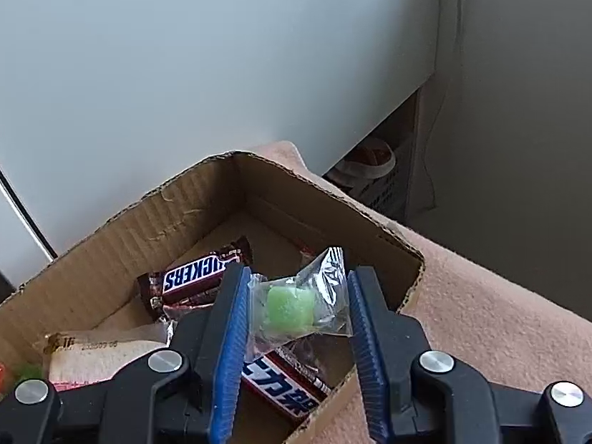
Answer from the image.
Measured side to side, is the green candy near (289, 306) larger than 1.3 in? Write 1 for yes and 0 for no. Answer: 0
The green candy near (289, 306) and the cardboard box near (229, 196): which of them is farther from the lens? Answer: Looks like the cardboard box.
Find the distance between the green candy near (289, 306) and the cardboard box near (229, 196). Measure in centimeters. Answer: Around 21.6 cm.
